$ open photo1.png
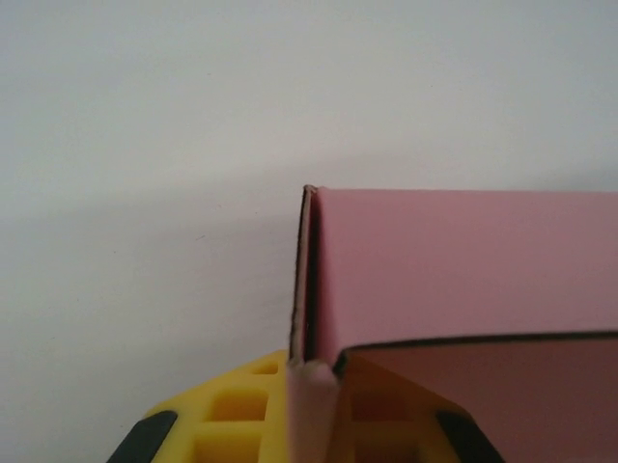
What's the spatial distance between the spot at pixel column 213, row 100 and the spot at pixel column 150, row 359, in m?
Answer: 0.144
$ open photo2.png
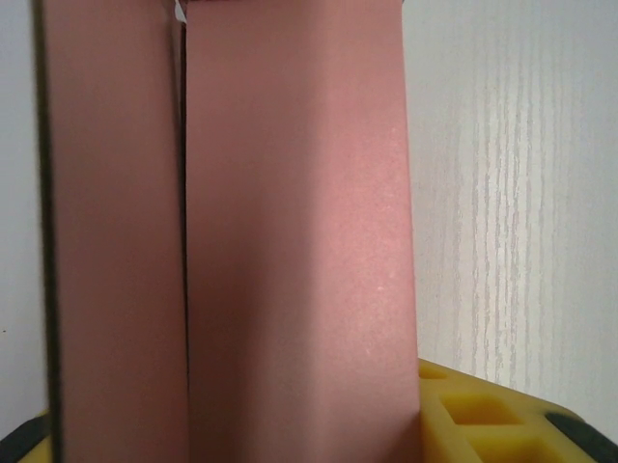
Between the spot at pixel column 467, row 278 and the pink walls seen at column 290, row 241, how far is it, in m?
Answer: 0.129
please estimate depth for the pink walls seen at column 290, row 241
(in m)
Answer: 0.062
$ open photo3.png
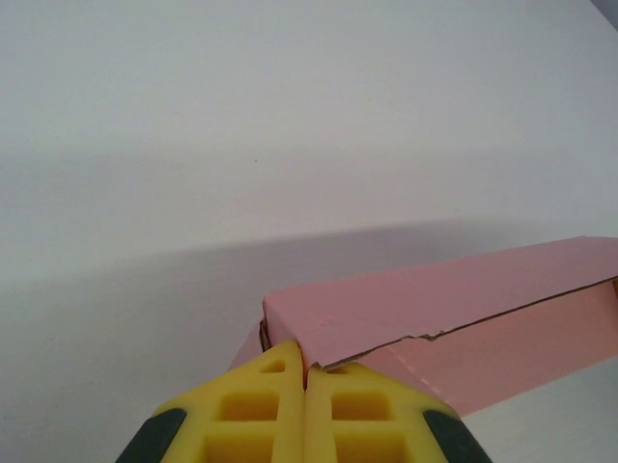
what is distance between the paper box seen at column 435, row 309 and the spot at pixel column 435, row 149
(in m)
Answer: 0.214
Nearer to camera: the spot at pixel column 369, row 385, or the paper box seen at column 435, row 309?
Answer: spot at pixel column 369, row 385
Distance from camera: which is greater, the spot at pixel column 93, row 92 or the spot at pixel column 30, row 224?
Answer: spot at pixel column 93, row 92
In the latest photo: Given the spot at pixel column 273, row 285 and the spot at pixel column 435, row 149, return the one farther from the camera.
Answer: spot at pixel column 435, row 149
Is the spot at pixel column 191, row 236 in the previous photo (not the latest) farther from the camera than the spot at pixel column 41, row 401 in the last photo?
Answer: no
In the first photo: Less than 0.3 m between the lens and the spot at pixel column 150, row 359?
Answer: yes
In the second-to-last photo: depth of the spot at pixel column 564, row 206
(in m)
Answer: 0.165
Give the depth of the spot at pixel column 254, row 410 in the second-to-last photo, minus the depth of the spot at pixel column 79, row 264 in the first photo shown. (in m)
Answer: -0.097
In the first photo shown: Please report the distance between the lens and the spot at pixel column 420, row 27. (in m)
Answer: 0.260
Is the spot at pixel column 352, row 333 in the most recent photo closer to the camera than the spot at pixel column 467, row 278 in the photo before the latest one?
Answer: yes
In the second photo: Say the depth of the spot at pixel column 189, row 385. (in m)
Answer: 0.063
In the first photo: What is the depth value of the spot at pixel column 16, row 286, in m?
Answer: 0.153
